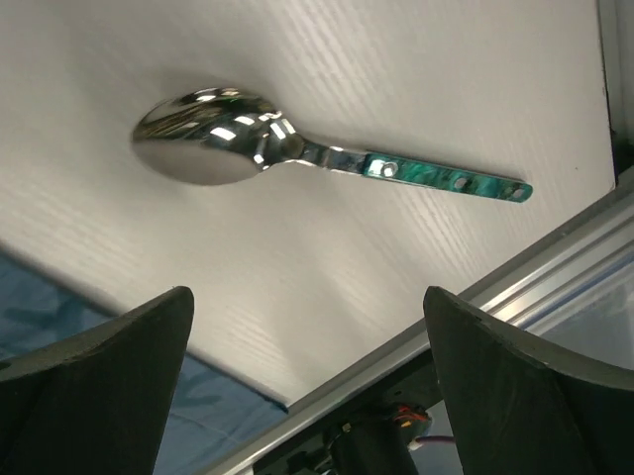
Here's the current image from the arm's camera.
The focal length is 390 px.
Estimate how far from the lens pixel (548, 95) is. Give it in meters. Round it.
About 0.20m.
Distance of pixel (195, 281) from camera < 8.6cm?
no
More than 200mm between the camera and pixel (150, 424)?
no
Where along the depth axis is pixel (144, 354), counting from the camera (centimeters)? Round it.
11cm.
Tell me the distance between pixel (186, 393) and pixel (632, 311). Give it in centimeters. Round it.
approx 41cm
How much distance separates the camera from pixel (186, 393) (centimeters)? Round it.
I'd say 25cm.
